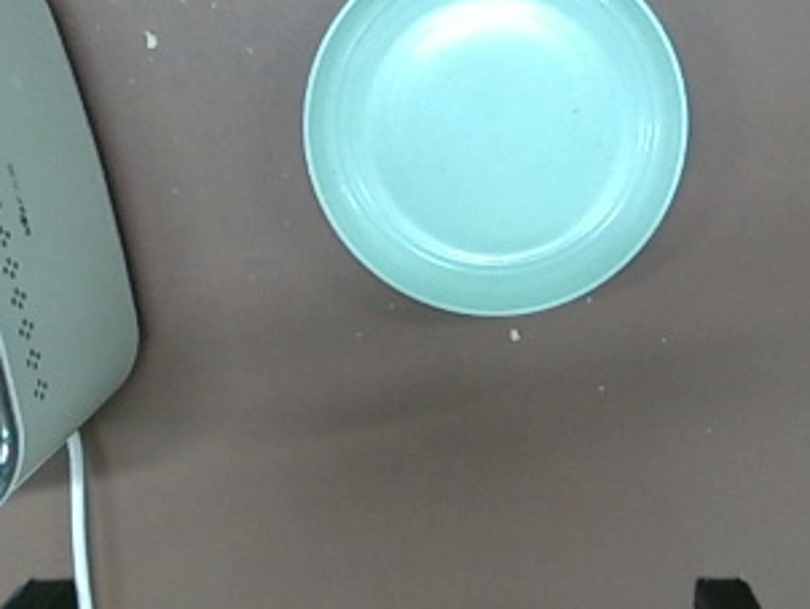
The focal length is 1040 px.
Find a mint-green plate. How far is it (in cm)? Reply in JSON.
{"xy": [497, 89], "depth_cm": 54.9}
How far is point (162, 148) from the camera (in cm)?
56.2
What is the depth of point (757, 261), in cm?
57.0
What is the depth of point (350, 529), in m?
0.596
